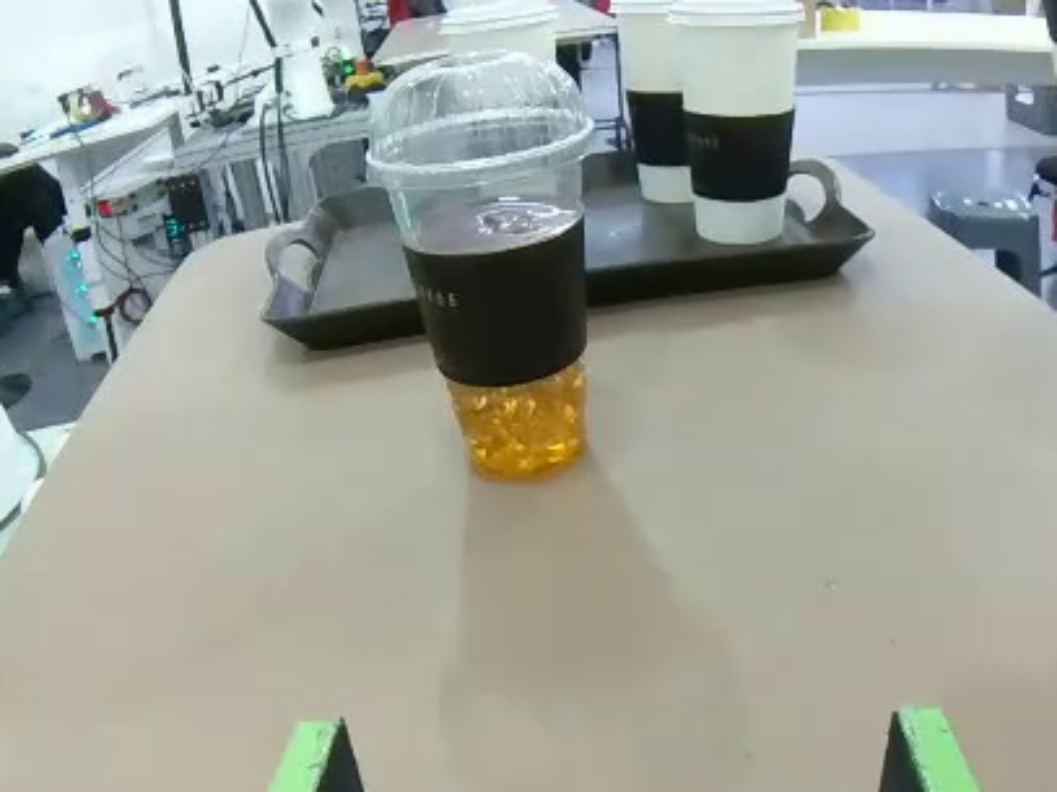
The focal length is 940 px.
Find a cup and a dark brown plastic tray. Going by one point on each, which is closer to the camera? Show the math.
Cup: at (738, 32), depth ≈ 53.9 cm
Dark brown plastic tray: at (338, 266), depth ≈ 67.6 cm
Depths: 53.9 < 67.6
Closer to the camera: cup
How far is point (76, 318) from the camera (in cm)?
271.9
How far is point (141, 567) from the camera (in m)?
0.374
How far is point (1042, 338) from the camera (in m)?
0.492
